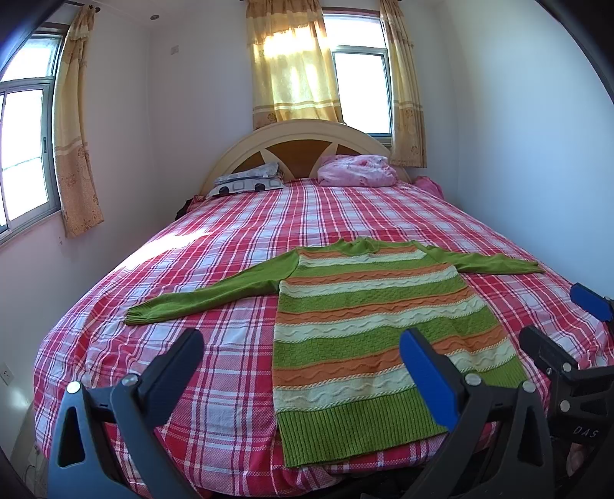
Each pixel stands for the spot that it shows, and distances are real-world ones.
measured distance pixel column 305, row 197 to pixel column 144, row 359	121 cm
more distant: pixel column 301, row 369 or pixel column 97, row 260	pixel column 97, row 260
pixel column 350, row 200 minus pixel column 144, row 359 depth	84 cm
